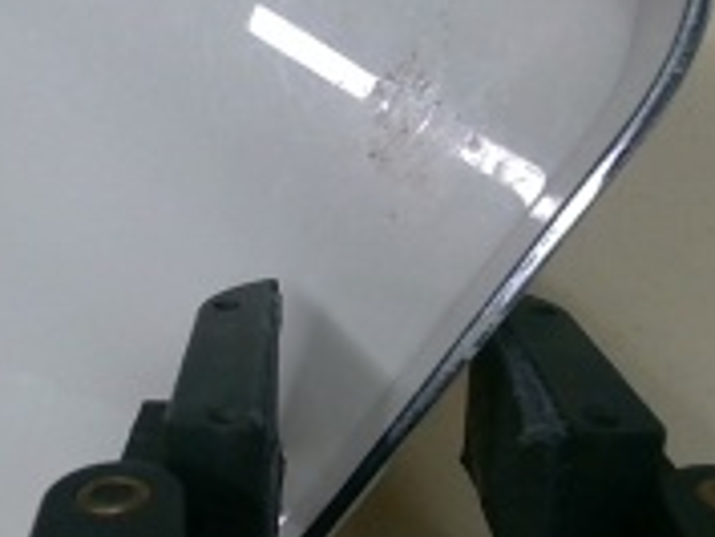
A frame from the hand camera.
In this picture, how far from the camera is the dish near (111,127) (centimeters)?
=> I'd say 13 cm.
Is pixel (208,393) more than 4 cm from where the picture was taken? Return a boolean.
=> True
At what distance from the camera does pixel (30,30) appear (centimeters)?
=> It's roughly 14 cm from the lens.
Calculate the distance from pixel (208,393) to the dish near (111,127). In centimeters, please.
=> Close to 7 cm.
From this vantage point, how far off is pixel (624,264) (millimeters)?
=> The camera is 140 mm from pixel (624,264).
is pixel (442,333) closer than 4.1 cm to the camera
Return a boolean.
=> False
